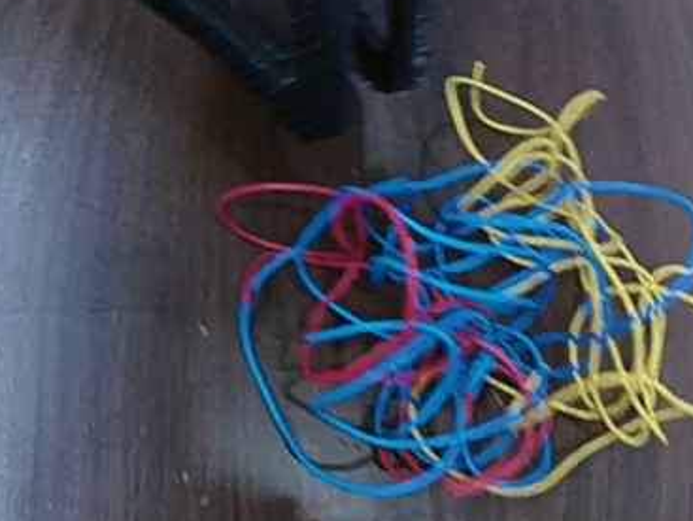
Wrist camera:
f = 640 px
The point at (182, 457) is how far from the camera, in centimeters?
about 17.2 centimeters
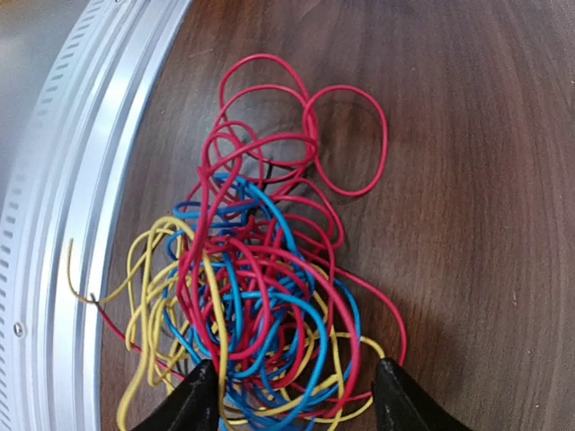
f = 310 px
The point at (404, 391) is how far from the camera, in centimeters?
about 6.5 centimeters
